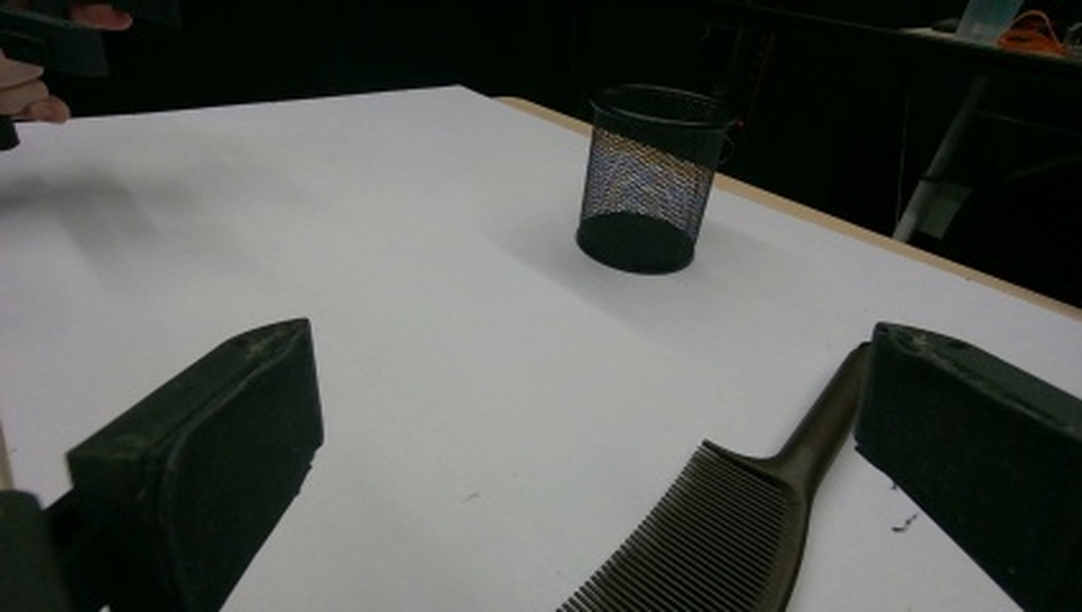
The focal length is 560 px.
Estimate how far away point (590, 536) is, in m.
0.197
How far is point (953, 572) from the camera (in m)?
0.199
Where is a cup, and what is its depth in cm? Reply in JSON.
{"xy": [652, 179], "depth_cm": 32.6}
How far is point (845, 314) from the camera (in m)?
0.340
